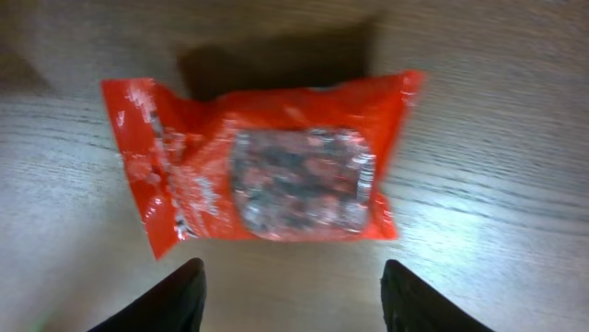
1. Fingertips to the snack bag at (256, 164), what's the distance?
A) 16 centimetres B) 11 centimetres C) 8 centimetres D) 6 centimetres
D
